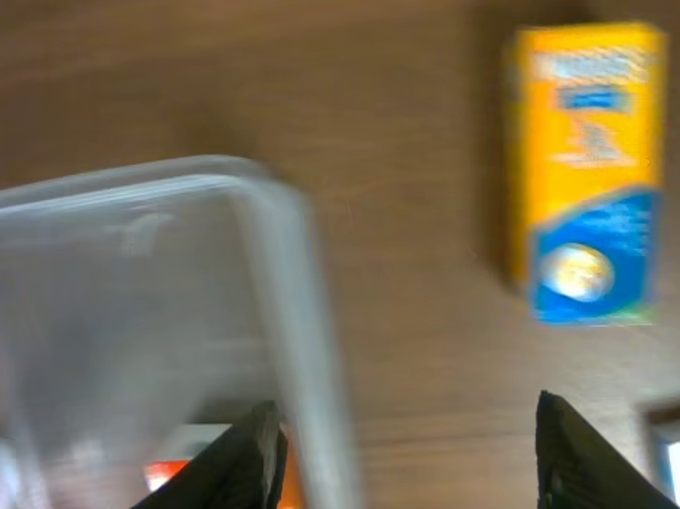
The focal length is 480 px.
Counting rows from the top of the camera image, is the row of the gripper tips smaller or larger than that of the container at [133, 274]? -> Larger.
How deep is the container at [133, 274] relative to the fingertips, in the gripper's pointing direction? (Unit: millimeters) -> 187 mm.
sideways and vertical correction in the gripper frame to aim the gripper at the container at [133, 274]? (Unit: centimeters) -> Left 15.8 cm and down 6.3 cm.
